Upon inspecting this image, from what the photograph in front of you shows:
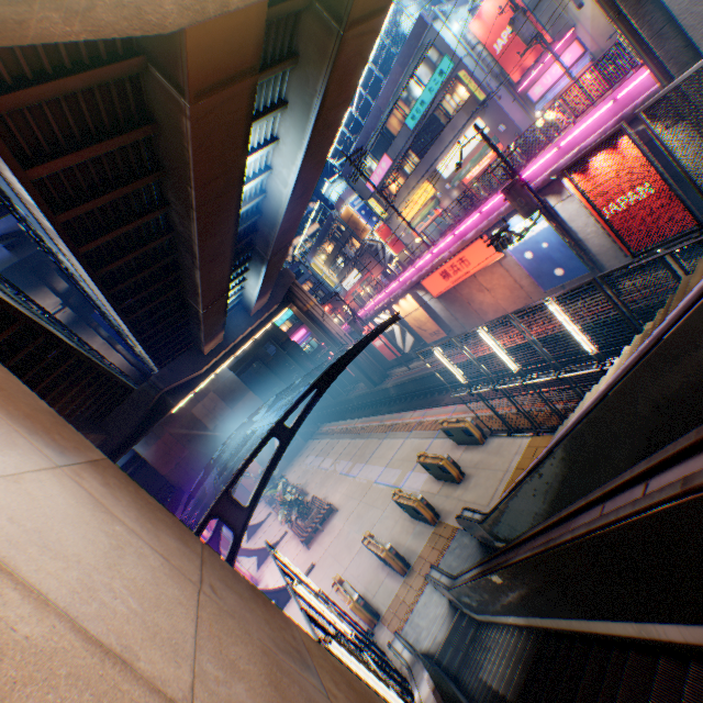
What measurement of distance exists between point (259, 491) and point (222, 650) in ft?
32.0

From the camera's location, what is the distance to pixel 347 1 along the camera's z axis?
939 cm

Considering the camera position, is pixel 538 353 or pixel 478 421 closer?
pixel 538 353

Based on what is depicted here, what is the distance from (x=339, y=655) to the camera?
219 inches

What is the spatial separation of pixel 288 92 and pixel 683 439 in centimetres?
1514

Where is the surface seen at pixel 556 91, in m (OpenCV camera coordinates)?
(13.70, -17.37, 23.50)

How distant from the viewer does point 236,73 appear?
318 inches

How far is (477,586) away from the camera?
6.29m

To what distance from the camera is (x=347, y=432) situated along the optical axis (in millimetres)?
32375

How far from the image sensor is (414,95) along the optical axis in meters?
28.3

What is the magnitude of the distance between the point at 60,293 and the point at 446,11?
41.7 metres

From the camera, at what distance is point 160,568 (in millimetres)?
2613

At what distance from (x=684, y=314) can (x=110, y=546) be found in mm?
4675

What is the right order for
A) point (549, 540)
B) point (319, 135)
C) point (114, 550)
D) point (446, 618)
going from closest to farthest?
point (114, 550)
point (549, 540)
point (446, 618)
point (319, 135)

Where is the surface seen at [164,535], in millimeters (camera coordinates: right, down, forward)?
(-1755, 1724, 3293)

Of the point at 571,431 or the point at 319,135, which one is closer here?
the point at 571,431

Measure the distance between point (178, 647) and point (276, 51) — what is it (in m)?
14.2

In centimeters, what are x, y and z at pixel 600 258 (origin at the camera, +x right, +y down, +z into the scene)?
(1184, -442, 1673)

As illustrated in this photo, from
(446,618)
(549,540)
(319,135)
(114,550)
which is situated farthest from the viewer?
(319,135)

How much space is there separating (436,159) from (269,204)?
18.8 meters

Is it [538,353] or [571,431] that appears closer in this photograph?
[571,431]

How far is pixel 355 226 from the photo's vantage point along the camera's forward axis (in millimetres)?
46406

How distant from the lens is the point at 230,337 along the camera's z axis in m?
31.6
